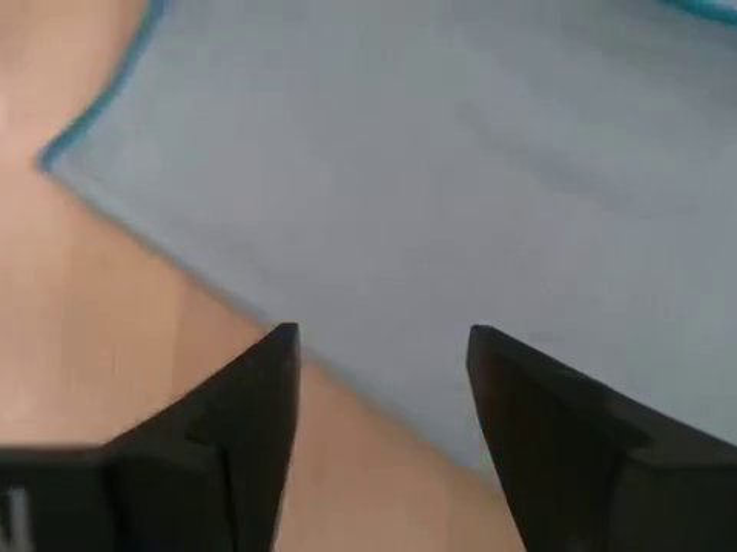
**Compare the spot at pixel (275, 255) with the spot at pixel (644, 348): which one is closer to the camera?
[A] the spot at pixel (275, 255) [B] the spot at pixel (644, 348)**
[B]

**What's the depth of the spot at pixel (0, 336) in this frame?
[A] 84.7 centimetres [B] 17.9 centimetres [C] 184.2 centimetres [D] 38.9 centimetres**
[B]

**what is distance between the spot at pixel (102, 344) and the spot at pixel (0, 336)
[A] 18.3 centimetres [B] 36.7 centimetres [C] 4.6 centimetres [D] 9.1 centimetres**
[C]

